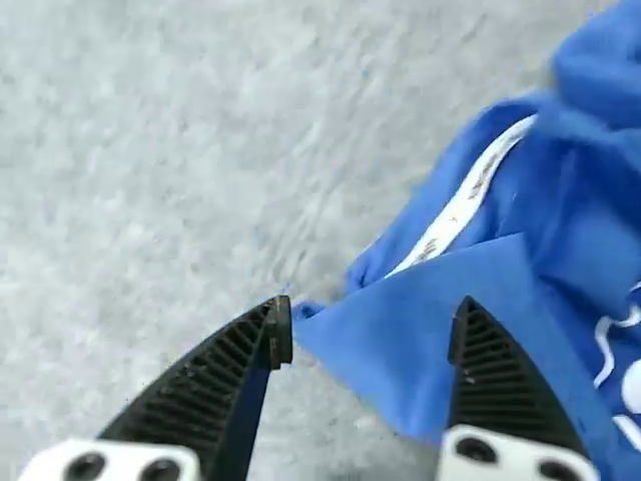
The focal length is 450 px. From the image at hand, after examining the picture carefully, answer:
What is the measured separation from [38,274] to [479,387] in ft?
0.68

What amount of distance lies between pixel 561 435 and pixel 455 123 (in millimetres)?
147

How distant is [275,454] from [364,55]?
0.596ft

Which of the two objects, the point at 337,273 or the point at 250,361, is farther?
the point at 337,273

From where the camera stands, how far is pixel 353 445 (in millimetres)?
204

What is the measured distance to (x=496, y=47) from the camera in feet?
0.65

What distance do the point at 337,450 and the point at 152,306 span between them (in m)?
0.11

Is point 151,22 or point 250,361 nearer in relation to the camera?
point 250,361

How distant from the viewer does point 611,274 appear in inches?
7.14

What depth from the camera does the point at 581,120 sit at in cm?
18.6

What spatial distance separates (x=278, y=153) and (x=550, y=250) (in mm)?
122

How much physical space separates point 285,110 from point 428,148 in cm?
6.5

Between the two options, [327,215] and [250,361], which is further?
[327,215]

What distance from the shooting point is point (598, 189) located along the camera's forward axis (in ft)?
0.61

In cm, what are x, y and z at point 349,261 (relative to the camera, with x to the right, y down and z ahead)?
(1.8, 1.2, 20.4)

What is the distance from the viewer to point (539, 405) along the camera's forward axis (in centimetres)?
8.6

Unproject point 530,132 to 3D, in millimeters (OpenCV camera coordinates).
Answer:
(92, -42, 190)

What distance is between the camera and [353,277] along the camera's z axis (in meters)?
0.20

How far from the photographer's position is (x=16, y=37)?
218 millimetres

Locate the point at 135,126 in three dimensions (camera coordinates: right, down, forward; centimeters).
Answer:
(-8.0, -5.0, 21.1)

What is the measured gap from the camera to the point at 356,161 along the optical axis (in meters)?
0.20
